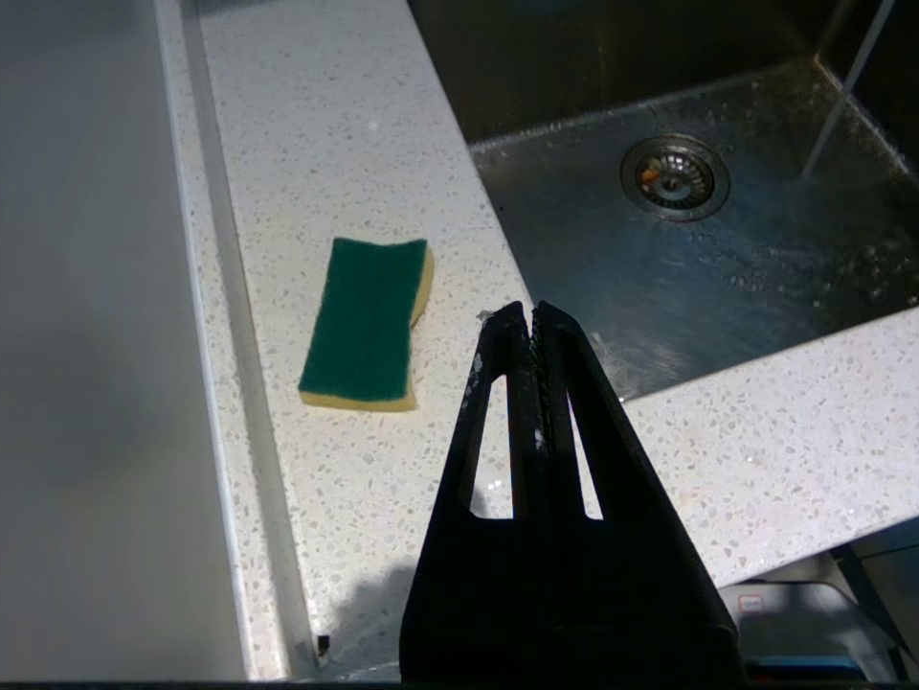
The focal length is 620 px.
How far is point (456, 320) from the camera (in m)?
0.369
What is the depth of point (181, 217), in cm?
37.8
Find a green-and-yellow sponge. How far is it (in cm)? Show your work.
Location: (369, 320)
Edge pixels: (317, 315), (413, 328)
Size in the image = √((413 - 317)² + (328 - 315)²) = 97 px
Physical size ≈ 5.9 cm
Depth = focal length × physical size / size in the image = 620 × 5.9 / 97 = 37.7 cm
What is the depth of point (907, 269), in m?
0.599
